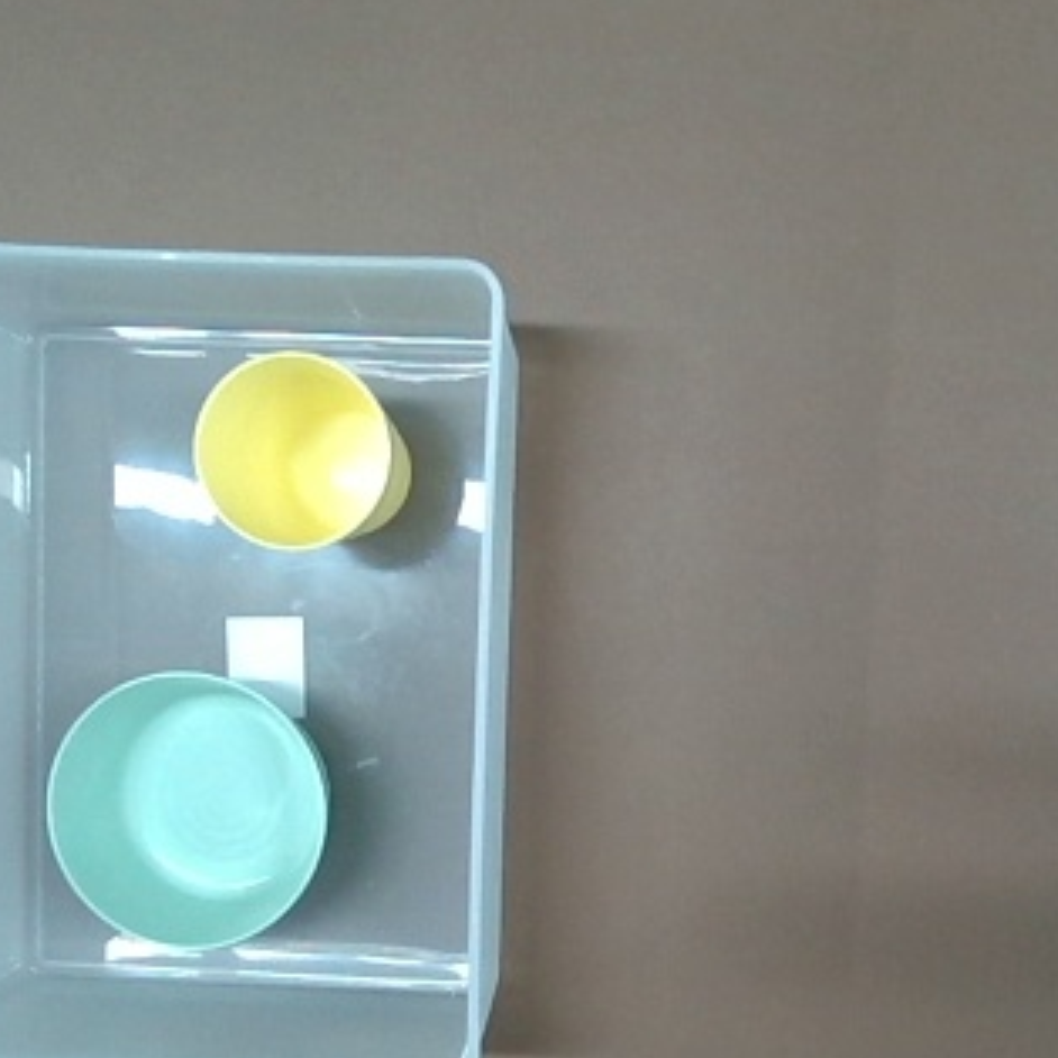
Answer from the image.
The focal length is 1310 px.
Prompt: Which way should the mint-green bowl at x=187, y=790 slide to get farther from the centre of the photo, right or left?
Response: Left.

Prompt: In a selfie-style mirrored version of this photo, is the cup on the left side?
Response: No.

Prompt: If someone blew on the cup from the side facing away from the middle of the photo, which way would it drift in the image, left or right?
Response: Right.

